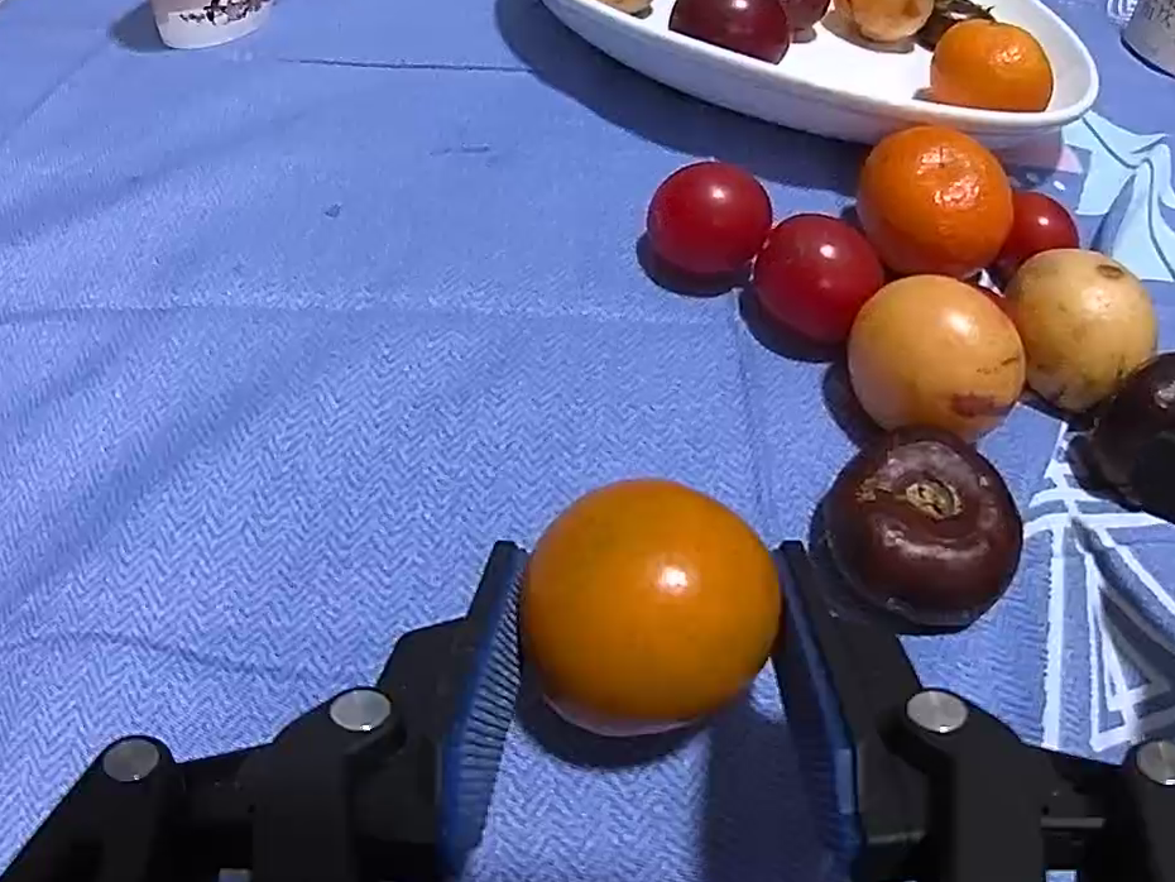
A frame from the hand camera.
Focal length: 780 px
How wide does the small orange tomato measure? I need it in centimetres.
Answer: 3.5 centimeters
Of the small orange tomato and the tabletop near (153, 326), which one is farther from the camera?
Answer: the tabletop
